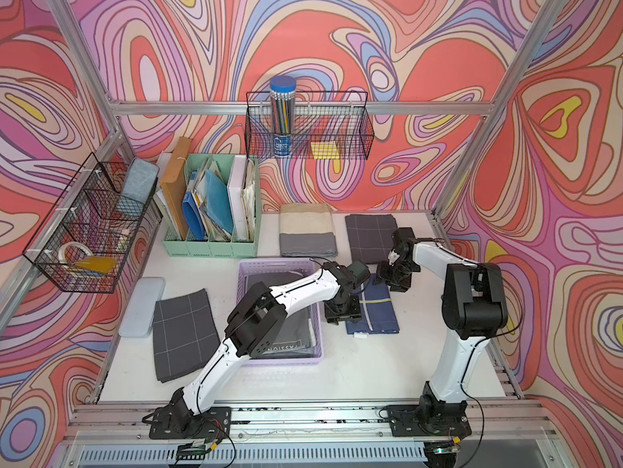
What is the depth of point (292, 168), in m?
1.114
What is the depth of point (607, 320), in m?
0.609
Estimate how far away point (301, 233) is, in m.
1.156
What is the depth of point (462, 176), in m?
1.090
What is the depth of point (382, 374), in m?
0.837
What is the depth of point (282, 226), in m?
1.172
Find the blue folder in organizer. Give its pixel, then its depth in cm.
(190, 209), 97.0 cm
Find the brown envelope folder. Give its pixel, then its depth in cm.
(175, 180), 84.5 cm
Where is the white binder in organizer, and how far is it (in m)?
(236, 182), 0.949 m
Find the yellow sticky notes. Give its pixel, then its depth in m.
(330, 149), 0.929 m
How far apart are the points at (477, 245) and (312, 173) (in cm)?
63.4
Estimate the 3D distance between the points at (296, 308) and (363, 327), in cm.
39.9
